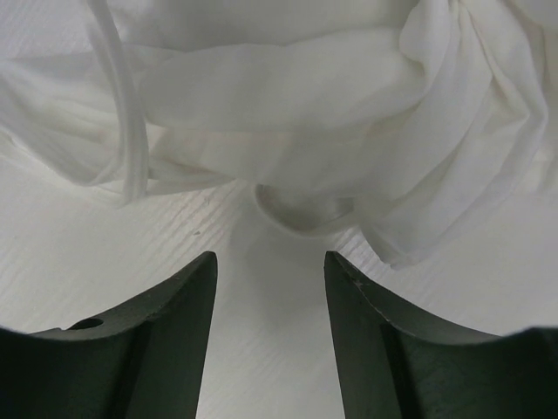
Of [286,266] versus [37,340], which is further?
[286,266]

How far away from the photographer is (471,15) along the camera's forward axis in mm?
121

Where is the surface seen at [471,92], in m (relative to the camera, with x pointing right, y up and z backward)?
(0.068, 0.042, -0.120)

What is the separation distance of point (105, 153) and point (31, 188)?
0.055 metres

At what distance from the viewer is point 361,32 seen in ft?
0.438

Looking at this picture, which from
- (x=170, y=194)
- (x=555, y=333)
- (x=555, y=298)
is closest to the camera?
(x=555, y=333)

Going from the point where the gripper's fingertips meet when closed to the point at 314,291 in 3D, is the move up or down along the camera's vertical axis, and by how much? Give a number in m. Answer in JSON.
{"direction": "down", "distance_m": 0.020}

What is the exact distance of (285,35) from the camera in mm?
158

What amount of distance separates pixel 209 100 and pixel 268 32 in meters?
0.050

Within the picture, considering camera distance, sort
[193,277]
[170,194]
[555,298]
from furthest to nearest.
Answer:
[555,298], [170,194], [193,277]

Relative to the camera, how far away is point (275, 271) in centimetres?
17.3

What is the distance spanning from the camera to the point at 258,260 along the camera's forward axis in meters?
0.172

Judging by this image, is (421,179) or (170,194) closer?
(421,179)

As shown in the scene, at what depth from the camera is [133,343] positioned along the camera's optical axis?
63 mm

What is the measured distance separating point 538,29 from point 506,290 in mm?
122

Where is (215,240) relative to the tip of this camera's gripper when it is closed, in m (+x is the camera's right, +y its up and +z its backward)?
(-0.028, 0.006, -0.022)

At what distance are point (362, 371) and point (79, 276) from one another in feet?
0.496

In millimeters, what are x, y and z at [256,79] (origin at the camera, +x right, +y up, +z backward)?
(-9, 51, -131)

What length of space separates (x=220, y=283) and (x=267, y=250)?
0.029 m

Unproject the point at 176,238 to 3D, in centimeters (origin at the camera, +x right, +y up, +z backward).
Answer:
(-5.1, -1.3, -17.1)

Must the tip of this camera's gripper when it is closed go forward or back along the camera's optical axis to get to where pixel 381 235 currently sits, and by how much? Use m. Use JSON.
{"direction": "back", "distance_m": 0.021}

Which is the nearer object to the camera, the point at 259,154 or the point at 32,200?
the point at 259,154

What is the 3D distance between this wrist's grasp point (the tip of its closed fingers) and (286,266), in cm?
2.6

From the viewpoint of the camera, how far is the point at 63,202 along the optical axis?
0.553 feet

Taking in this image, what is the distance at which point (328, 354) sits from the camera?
17.9 centimetres

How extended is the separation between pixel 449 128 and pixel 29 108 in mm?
177

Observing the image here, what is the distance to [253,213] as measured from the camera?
169 millimetres
